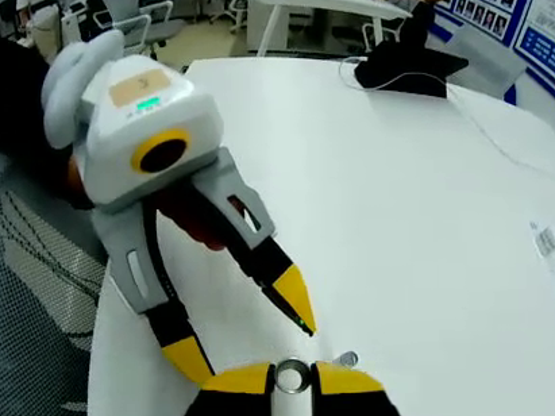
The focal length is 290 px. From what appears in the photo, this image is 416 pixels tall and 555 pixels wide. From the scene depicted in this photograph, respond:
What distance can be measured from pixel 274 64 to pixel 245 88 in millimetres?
136

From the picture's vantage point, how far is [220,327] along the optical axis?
0.740 feet

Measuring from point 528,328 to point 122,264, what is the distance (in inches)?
16.02

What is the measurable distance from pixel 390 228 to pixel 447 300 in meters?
0.10

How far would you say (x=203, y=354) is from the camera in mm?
143

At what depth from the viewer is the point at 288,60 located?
1.929ft

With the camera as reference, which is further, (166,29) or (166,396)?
(166,29)

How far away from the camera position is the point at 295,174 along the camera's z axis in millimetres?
346

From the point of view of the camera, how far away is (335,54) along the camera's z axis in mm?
2241

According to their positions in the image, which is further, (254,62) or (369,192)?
(254,62)

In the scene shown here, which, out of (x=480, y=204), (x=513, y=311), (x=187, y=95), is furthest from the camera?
(x=480, y=204)

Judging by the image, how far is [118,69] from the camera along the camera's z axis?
0.404ft

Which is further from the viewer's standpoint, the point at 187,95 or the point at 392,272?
the point at 392,272

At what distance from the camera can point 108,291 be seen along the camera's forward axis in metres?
0.24

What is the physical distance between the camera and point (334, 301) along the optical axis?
245 millimetres

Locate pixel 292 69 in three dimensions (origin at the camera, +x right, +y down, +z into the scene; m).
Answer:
(0.028, -0.294, 0.554)

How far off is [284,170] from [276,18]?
1730 millimetres

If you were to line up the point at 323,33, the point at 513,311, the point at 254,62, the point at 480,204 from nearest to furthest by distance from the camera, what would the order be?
the point at 513,311, the point at 480,204, the point at 254,62, the point at 323,33

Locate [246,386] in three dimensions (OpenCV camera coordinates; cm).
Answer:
(-1.1, 5.6, 7.7)

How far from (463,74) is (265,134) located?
1.19 m

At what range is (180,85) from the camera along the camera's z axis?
120mm

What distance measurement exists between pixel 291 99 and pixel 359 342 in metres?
0.39

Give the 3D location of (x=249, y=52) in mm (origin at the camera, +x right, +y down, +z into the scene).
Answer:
(-286, -1493, 2426)
